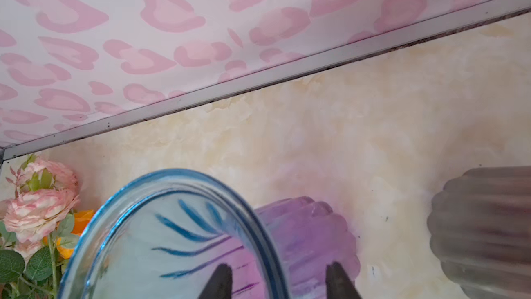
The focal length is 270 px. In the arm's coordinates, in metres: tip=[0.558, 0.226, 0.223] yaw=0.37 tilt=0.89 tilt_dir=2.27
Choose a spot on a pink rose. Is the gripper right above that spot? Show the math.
Pink rose: pixel (40, 208)
Going straight down, the gripper lands at: (273, 279)
Error right in the image ≈ -0.341 m
Error up in the image ≈ 0.040 m
Image right, in the arm's axes = (cos(yaw), sin(yaw)) = (cos(0.37), sin(0.37)) = (0.932, 0.362)
Image up, in the arm's axes = (-sin(yaw), cos(yaw)) = (-0.362, 0.932)
Move = error right × image right + error up × image up = -0.341 × (0.932, 0.362) + 0.040 × (-0.362, 0.932) = (-0.332, -0.086) m
Target = tip + move = (0.558, 0.226) + (-0.332, -0.086) = (0.226, 0.140) m
Distance to move = √((-0.332)² + (-0.086)²) = 0.343 m
Lined up (within 0.02 m)? 0.343 ≥ 0.02, so no
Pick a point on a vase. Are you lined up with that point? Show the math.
Vase: pixel (511, 277)
Going straight down, the gripper lands at: (273, 279)
Error right in the image ≈ 0.096 m
Error up in the image ≈ -0.007 m
Image right, in the arm's axes = (cos(yaw), sin(yaw)) = (cos(0.37), sin(0.37)) = (0.932, 0.362)
Image up, in the arm's axes = (-sin(yaw), cos(yaw)) = (-0.362, 0.932)
Move = error right × image right + error up × image up = 0.096 × (0.932, 0.362) + (-0.007) × (-0.362, 0.932) = (0.092, 0.028) m
Target = tip + move = (0.558, 0.226) + (0.092, 0.028) = (0.650, 0.254) m
Distance to move = √(0.092² + 0.028²) = 0.096 m
Lined up (within 0.02 m)? 0.096 ≥ 0.02, so no
